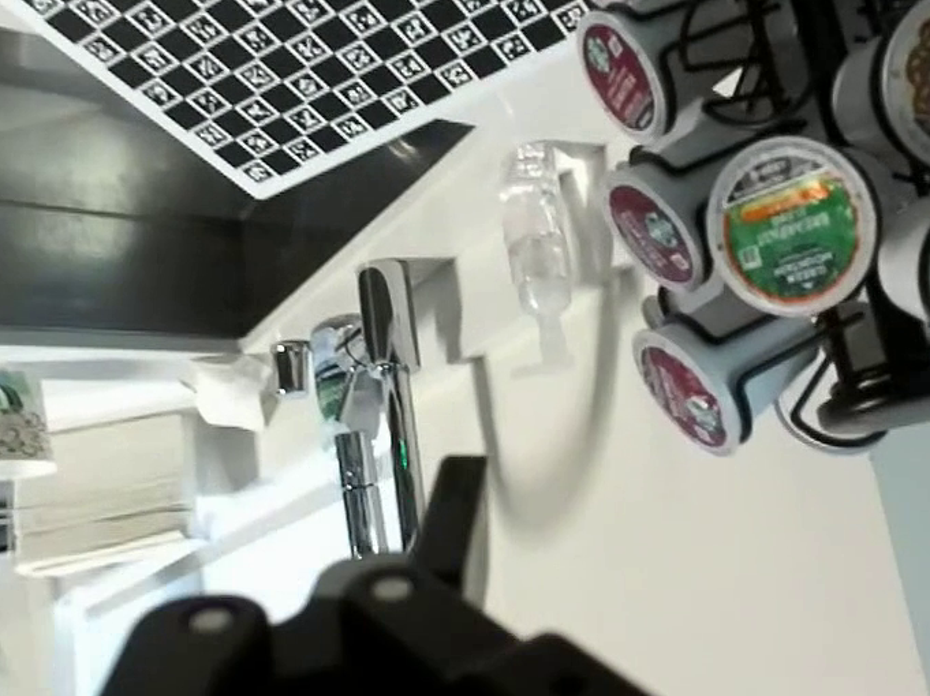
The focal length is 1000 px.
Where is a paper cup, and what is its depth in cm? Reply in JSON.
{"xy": [10, 431], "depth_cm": 105.2}
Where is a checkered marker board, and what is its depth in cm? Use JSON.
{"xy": [290, 15], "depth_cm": 54.4}
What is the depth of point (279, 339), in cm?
115.8
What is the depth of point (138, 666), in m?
0.099
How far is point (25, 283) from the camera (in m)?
1.046
